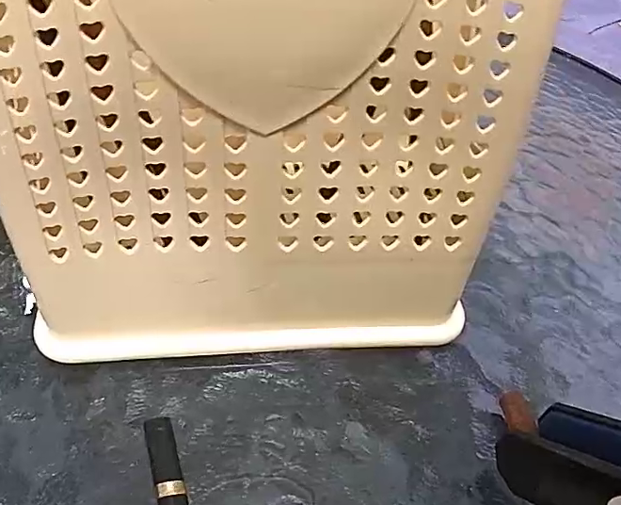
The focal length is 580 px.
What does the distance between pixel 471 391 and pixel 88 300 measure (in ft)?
0.376

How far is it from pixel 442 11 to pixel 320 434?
109mm

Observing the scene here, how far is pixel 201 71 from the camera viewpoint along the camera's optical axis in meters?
0.111

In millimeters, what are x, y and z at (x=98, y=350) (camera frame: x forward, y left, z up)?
(157, 61, -27)

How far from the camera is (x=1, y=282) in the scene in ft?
0.610

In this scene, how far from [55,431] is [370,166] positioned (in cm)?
10.8

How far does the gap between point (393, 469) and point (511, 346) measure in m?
0.067

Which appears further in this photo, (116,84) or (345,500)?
(345,500)

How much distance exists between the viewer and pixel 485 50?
0.118m

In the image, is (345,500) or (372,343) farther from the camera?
(372,343)

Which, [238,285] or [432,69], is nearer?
[432,69]

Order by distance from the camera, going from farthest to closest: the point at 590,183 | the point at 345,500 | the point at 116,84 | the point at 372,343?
1. the point at 590,183
2. the point at 372,343
3. the point at 345,500
4. the point at 116,84

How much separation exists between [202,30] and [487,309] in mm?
137

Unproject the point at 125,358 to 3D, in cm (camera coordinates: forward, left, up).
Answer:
(15.8, 5.3, -3.0)

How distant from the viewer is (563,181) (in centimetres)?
28.5

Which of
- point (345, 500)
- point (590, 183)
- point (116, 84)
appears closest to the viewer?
point (116, 84)

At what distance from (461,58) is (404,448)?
0.100 m

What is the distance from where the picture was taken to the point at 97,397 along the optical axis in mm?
151

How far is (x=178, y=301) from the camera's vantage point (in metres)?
0.153

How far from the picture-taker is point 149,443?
133 mm

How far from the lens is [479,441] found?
6.05 inches

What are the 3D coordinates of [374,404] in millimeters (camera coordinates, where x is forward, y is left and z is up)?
(160, -19, -42)

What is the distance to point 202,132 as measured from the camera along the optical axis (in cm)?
12.2
